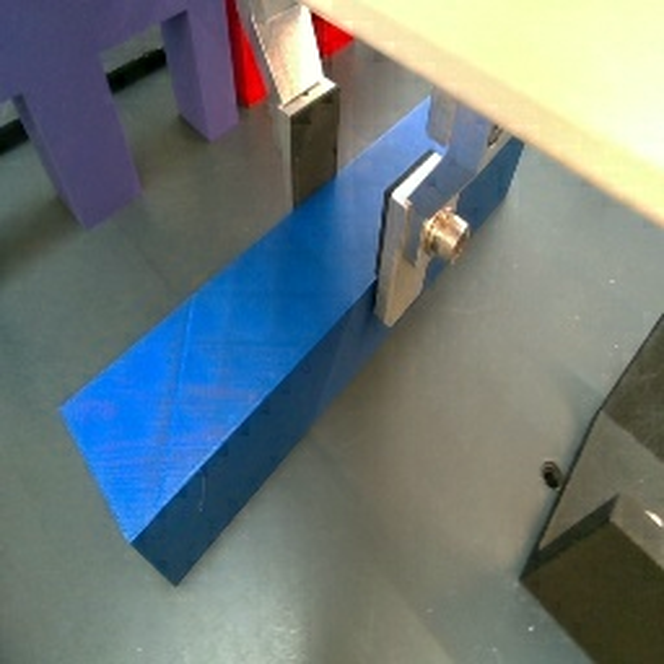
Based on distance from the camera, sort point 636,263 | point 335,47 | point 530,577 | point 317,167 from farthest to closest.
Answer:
point 335,47 > point 636,263 > point 317,167 > point 530,577

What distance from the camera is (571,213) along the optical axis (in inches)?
7.98

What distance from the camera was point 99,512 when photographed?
132 mm

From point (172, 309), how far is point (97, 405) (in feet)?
0.23

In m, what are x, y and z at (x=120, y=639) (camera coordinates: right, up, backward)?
(-0.059, -0.066, -0.116)

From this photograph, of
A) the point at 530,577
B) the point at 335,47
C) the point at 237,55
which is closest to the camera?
the point at 530,577

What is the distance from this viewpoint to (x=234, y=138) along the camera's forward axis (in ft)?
0.73

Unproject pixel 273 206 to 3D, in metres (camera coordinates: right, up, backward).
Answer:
(-0.025, 0.047, -0.199)

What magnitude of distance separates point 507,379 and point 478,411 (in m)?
0.02

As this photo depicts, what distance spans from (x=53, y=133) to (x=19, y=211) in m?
0.05

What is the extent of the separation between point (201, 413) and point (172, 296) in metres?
0.08

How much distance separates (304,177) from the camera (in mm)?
141

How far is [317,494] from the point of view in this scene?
137 mm

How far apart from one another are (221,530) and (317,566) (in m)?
0.03

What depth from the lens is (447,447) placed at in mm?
145

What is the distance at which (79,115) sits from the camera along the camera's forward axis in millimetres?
164

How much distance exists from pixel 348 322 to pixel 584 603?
0.282ft

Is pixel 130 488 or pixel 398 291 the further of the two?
pixel 398 291

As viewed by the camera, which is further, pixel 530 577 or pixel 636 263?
pixel 636 263

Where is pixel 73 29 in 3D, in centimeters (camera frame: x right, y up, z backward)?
(-9.3, 8.5, -15.0)

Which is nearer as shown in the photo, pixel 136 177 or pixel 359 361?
pixel 359 361

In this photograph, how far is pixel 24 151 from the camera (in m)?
0.21

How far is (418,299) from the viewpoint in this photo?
0.574 feet
